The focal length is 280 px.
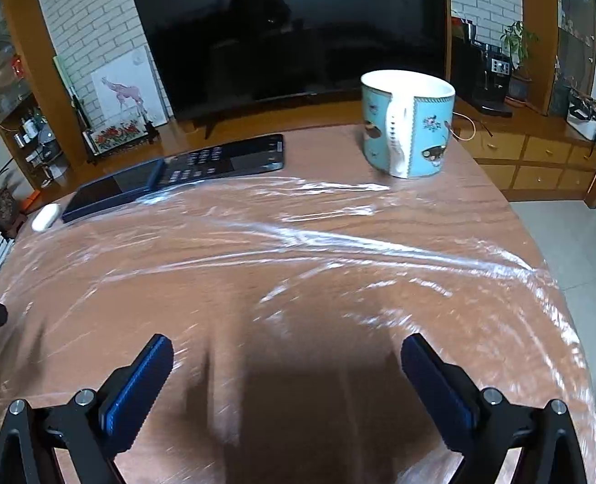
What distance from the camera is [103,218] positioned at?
0.269 meters

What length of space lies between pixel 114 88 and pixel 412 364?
1817 millimetres

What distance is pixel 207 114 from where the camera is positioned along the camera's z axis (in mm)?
1113

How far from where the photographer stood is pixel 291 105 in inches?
46.85

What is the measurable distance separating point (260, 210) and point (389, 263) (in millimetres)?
113

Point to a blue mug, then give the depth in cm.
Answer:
[407, 124], 19.5 cm

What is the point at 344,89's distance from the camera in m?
1.064

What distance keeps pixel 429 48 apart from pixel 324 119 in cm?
58.6

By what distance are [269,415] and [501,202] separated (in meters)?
0.252

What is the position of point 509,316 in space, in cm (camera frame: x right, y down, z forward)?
(13.7, 4.5, 13.8)

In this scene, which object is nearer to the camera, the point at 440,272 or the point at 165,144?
the point at 440,272

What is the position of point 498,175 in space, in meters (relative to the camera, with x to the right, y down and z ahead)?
(1.054, -0.372, 1.174)

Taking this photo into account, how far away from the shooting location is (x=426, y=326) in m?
0.146

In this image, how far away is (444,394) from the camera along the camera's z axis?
6.9 centimetres

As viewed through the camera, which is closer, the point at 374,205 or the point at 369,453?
the point at 369,453

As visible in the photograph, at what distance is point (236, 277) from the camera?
19.0 cm

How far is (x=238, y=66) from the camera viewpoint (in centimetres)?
95.9

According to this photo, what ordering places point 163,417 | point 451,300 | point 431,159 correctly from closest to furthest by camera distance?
point 163,417
point 451,300
point 431,159
